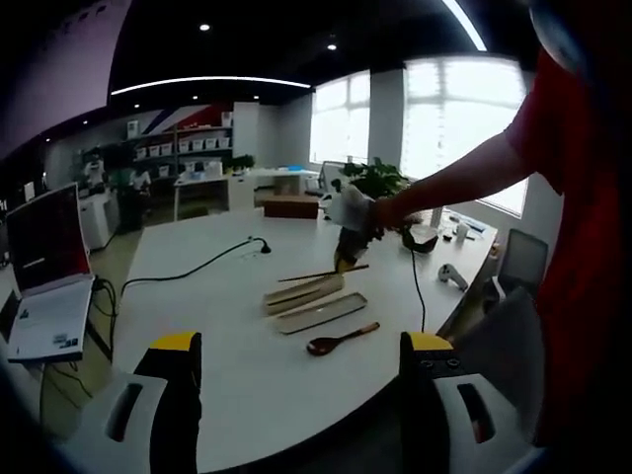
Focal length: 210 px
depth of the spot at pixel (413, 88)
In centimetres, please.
Around 217.9 centimetres.

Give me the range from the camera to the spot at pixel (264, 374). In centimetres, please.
31.8 centimetres from the camera.

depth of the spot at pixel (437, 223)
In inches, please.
The spot at pixel (437, 223) sits about 45.6 inches away.

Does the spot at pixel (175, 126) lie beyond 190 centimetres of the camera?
Yes

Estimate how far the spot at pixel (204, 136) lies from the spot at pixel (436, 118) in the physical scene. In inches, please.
roughly 214.2 inches

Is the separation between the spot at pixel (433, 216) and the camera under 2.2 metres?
Yes

